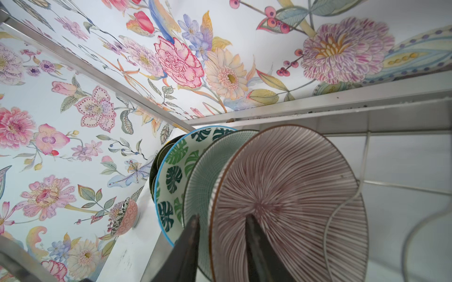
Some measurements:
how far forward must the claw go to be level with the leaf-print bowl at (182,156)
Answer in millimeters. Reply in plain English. About 80 millimetres along the axis.
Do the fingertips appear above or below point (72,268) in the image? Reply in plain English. In the image, the fingertips are above point (72,268).
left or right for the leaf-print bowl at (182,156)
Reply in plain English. Left!
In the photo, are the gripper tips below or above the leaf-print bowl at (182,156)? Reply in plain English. The gripper tips appear below the leaf-print bowl at (182,156) in the photo.
